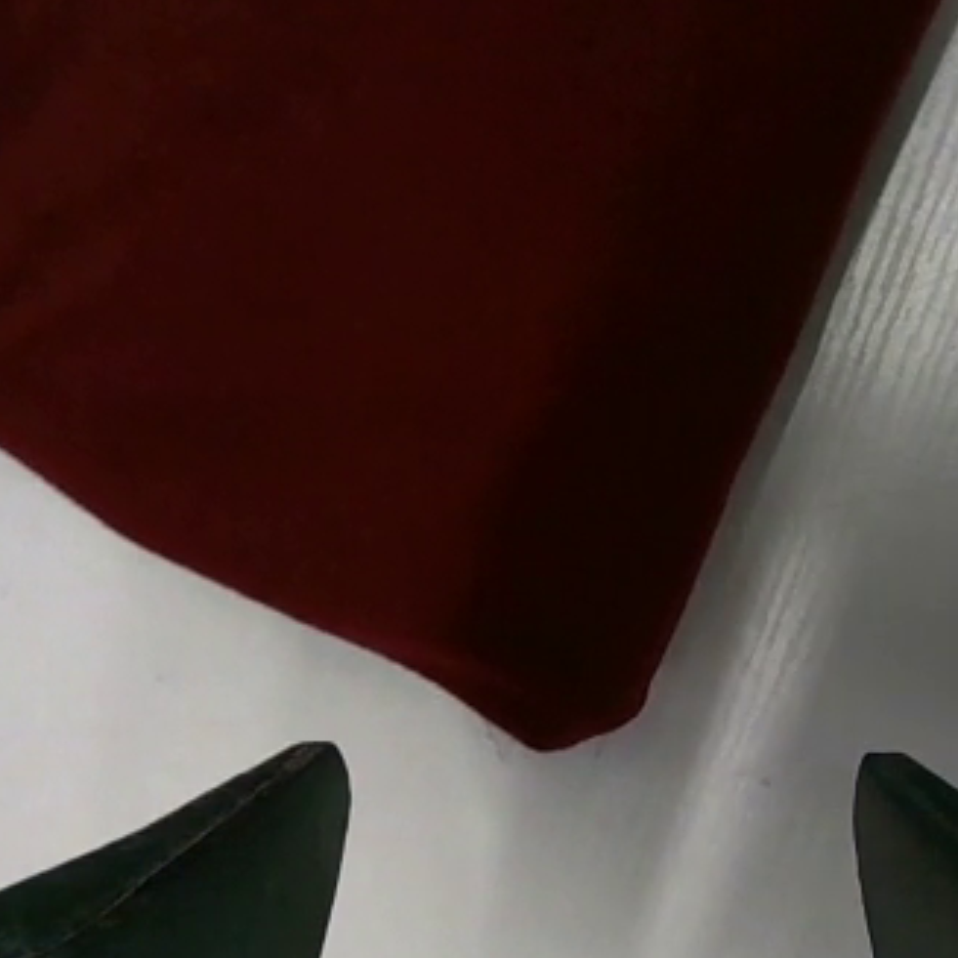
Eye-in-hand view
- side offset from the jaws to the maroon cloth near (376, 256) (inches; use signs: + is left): 1.3
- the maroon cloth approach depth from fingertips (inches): 2.6
